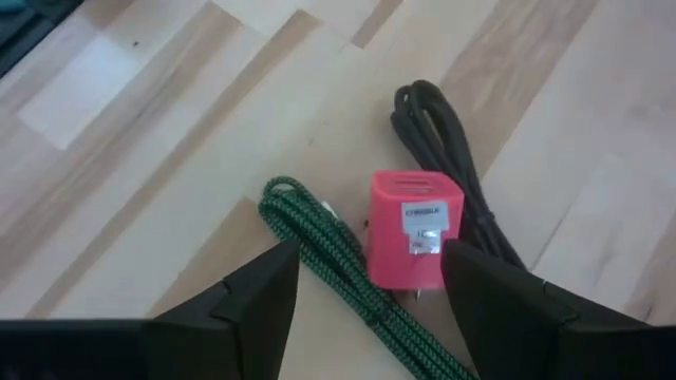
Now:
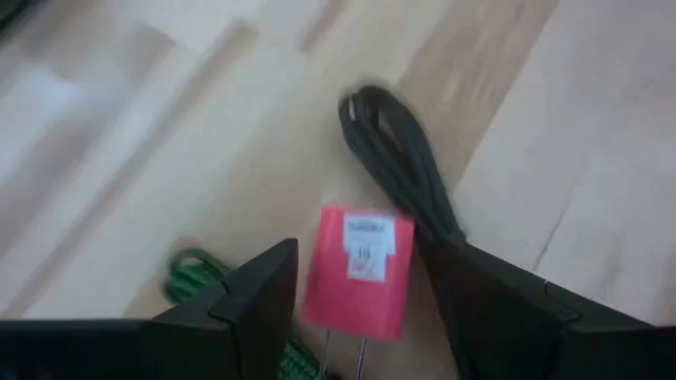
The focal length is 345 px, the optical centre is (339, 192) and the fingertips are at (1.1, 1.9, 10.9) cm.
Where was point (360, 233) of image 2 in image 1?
[417, 217]
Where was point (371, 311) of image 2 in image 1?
[428, 275]
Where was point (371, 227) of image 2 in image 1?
[426, 211]
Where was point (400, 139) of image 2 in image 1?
[444, 131]
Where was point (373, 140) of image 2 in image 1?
[423, 130]
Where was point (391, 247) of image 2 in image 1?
[445, 223]
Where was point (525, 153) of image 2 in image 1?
[545, 151]
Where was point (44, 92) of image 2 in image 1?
[115, 60]
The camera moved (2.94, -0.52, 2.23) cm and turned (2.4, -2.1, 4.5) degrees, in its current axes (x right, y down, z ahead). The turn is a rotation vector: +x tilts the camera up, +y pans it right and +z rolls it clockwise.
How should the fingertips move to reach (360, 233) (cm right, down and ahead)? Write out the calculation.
Match in image 1: (417, 217)
Lens distortion: small
Corrected for the turn = (417, 217) rotated by (-2.4, 2.1, -4.5) degrees = (433, 225)
Disparity in x = 433 − 360 = 73 px
Pixels from centre = 433 − 339 = 94 px
Depth = (focal length × move right − pixels from centre × move ahead) / disparity = (345 × 2.94 − 94 × 2.23) / 73 = (1014.3 − 209.62) / 73 = 804.68 / 73 = 11.0 cm
Right of the camera = (x − centre x) × depth / focal length = (360 − 339) × 11.0 / 345 = 0.7 cm
Down from the camera = (y − centre y) × depth / focal length = (233 − 192) × 11.0 / 345 = 1.3 cm
Offset = (right, down, depth) − fingertips = (0.7, 1.3, 11.0) − (1.1, 1.9, 10.9) = (-0.4, -0.6, 0.1) cm
Between the fingers? yes
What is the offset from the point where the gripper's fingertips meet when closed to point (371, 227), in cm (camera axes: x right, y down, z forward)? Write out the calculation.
Match in image 1: (426, 211)
Lens distortion: small
Corrected for the turn = (426, 211) rotated by (-2.4, 2.1, -4.5) degrees = (442, 218)
Disparity in x = 442 − 371 = 71 px
Pixels from centre = 442 − 339 = 103 px
Depth = (focal length × move right − pixels from centre × move ahead) / disparity = (345 × 2.94 − 103 × 2.23) / 71 = (1014.3 − 229.69) / 71 = 784.61 / 71 = 11.1 cm
Right of the camera = (x − centre x) × depth / focal length = (371 − 339) × 11.1 / 345 = 1.0 cm
Down from the camera = (y − centre y) × depth / focal length = (227 − 192) × 11.1 / 345 = 1.1 cm
Offset = (right, down, depth) − fingertips = (1.0, 1.1, 11.1) − (1.1, 1.9, 10.9) = (-0.1, -0.8, 0.2) cm
Between the fingers? yes
